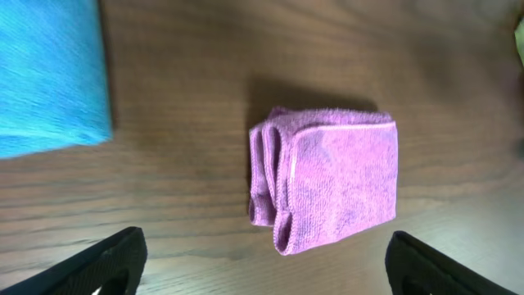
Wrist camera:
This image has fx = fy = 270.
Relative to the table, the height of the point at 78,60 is 0.025 m.
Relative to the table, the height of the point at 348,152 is 0.035 m.
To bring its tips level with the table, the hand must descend 0.133 m.
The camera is 0.222 m above the table.
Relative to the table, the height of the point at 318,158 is 0.042 m.
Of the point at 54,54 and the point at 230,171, the point at 54,54 is higher.
